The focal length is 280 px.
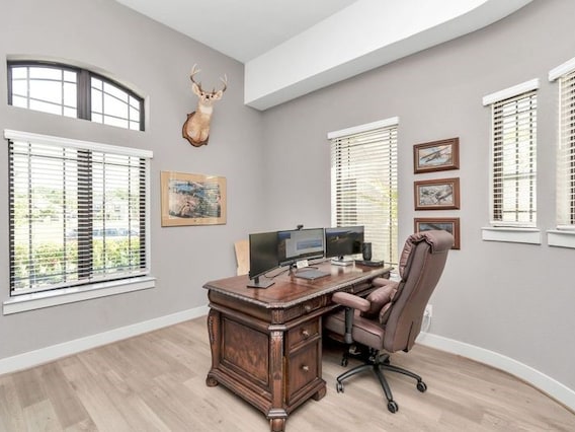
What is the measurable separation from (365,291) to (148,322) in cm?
259

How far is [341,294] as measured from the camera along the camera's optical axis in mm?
2132

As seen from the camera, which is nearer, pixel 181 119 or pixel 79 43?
pixel 79 43

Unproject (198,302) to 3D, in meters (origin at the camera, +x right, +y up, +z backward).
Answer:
(-1.23, -1.20, -3.92)

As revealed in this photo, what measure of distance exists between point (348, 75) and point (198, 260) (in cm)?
313

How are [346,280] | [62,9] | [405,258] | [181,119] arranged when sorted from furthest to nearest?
[181,119], [62,9], [346,280], [405,258]

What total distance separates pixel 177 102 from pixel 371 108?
97.1 inches

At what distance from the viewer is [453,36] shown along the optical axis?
2714 mm

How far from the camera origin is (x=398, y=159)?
126 inches

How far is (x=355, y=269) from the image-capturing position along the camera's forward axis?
2.86 meters

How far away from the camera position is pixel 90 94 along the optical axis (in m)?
3.11

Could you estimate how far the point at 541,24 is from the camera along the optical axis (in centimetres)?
224

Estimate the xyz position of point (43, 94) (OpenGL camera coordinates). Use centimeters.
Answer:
(-243, 120, -283)

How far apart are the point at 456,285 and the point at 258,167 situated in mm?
3252

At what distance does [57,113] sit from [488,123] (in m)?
4.23

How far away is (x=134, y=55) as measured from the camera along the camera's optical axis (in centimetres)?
330

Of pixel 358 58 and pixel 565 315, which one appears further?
pixel 358 58

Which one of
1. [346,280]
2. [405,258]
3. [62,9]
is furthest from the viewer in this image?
[62,9]

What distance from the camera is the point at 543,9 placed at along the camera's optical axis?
7.29 feet

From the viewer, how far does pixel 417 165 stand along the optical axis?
9.92 feet

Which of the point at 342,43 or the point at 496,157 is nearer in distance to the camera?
the point at 496,157

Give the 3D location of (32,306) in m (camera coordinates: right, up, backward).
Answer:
(-2.36, -0.84, -2.64)

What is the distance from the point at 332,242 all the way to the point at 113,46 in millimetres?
3245
